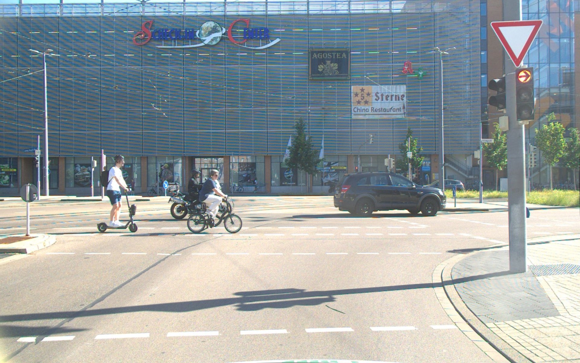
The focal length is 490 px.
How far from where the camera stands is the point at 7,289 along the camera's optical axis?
662 cm

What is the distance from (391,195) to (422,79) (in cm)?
4646

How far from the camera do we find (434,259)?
960 cm

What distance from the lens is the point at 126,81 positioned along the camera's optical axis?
62775 millimetres

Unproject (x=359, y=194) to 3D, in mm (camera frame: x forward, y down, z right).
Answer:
(19242, 615, 2570)

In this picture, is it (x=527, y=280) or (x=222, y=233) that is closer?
(x=527, y=280)

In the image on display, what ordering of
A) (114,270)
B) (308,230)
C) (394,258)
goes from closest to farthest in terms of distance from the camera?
(114,270)
(394,258)
(308,230)

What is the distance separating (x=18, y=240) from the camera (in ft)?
35.5

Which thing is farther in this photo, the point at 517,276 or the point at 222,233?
the point at 222,233

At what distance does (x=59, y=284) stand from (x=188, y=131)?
57.2 m

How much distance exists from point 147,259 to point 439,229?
29.7 ft

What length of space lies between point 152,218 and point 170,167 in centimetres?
4666

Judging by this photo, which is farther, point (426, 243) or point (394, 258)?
point (426, 243)

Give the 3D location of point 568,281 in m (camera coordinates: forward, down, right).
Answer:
(7.06, 1.42, 3.96)

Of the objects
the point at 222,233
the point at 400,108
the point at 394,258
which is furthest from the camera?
the point at 400,108

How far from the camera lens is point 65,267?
820cm

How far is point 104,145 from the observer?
63047 mm

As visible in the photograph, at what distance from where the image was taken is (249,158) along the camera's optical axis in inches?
2500

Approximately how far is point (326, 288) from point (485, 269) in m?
3.02

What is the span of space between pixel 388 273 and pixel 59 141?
210 feet

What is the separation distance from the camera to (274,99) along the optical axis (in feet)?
206

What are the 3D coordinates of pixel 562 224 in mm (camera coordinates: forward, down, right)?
(16067, 1446, 8802)

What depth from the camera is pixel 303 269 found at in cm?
836
